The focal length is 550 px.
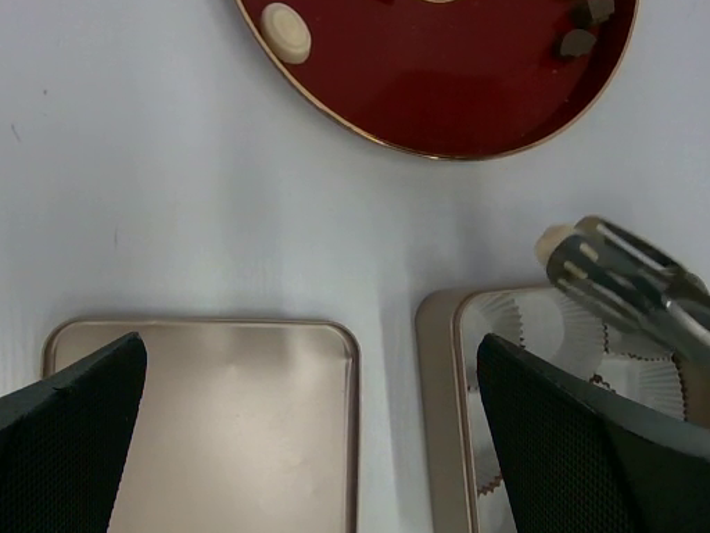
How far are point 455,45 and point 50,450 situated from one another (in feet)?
1.198

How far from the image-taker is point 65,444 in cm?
9.8

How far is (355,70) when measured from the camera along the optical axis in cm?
35.9

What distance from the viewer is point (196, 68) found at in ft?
1.088

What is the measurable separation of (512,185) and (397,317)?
0.127 metres

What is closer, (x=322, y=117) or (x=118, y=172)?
(x=118, y=172)

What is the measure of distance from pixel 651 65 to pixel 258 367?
0.375 m

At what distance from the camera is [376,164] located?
363mm

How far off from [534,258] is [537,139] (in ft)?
0.270

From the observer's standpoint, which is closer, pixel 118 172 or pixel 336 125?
pixel 118 172

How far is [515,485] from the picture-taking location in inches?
4.88

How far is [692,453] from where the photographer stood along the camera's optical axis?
0.238 feet

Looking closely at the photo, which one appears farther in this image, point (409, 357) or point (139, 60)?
point (409, 357)

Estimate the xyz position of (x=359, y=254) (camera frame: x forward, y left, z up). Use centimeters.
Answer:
(35.6, -0.3, 0.7)

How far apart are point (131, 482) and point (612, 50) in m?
0.429

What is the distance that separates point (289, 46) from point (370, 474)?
274mm

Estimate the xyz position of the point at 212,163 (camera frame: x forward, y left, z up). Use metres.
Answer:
(0.331, 0.087, 0.063)

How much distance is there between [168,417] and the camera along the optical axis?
0.314 meters

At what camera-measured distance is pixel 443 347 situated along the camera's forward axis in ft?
1.088

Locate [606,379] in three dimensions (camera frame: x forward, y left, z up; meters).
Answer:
(0.377, -0.171, -0.077)

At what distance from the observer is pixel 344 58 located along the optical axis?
35.7 centimetres
